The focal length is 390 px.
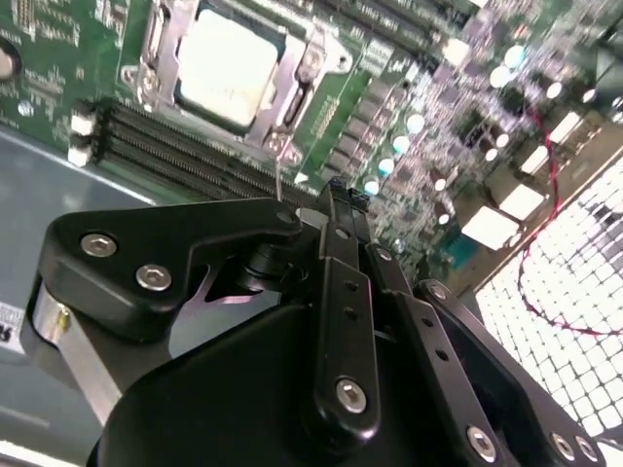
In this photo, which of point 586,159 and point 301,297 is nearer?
point 301,297

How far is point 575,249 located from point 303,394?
0.147 metres

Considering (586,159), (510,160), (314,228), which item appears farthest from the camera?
(510,160)

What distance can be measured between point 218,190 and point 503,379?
0.180 meters

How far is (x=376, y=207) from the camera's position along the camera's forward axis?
0.225 meters

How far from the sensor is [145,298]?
2.61 inches

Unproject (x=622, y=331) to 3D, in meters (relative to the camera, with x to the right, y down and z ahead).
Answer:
(0.103, 0.033, 0.126)

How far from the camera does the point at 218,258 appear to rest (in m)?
0.095

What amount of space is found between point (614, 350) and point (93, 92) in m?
0.257

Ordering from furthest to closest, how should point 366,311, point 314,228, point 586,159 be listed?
1. point 586,159
2. point 314,228
3. point 366,311

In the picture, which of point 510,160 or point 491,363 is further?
point 510,160

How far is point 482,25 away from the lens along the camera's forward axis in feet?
0.505

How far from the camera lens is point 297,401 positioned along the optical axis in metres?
0.065

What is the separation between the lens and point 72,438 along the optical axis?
130 mm

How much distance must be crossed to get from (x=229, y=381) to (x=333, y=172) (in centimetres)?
15.7

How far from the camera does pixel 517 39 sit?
0.168m

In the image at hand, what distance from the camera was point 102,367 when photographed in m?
0.064

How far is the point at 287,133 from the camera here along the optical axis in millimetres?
200

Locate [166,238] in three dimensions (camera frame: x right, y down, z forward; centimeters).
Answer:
(-3.0, 0.2, 8.1)

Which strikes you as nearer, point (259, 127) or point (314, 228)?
point (314, 228)

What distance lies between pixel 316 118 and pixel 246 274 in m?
0.117

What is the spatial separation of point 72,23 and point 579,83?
241 millimetres

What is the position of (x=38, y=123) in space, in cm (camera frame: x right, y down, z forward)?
(-15.6, -6.2, 21.9)
